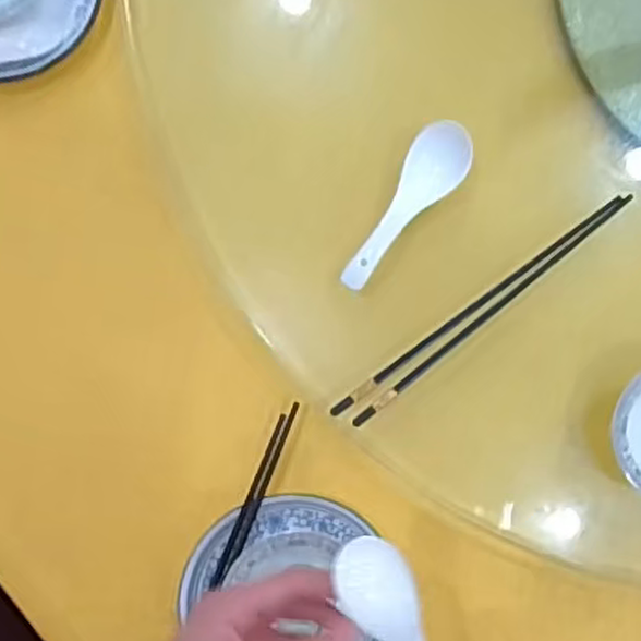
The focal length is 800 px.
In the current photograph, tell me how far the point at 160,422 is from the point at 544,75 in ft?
1.318

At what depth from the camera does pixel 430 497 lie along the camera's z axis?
613 mm

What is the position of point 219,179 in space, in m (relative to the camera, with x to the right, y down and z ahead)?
(-0.072, -0.104, 0.647)

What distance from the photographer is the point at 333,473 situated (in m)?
0.619

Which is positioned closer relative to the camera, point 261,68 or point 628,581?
point 628,581

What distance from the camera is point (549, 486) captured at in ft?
1.994

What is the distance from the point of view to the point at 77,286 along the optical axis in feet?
2.158

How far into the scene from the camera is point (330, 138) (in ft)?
2.147

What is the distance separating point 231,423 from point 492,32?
36.6 centimetres

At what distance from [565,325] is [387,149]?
0.194m

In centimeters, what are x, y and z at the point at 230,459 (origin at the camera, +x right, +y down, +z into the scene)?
(-6.8, 10.9, 63.3)

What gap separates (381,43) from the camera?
66.3cm

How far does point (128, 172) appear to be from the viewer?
647mm

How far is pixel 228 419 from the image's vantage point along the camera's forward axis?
63.8 cm

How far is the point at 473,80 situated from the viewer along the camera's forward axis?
0.646 metres

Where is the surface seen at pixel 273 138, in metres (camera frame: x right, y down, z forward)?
(-0.033, -0.137, 0.656)

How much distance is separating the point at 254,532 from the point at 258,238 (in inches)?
8.78

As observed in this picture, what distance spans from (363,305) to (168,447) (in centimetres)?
18.9

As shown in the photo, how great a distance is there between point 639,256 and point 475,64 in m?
0.197
